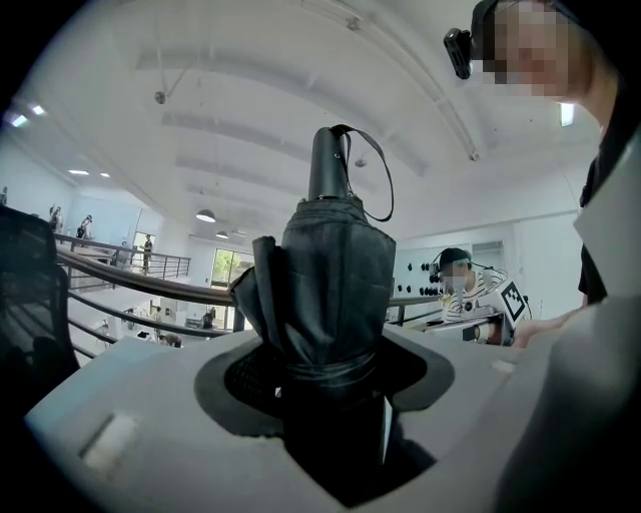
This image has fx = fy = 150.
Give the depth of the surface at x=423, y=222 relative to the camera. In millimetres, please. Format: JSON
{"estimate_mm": 2834}
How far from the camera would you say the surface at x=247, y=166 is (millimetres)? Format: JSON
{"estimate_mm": 3502}
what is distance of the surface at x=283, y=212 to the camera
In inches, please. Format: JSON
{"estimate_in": 219}
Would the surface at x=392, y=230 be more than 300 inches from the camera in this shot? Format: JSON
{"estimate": false}
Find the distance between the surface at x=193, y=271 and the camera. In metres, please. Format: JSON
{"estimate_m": 5.73}
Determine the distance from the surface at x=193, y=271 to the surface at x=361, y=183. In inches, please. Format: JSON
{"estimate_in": 306}
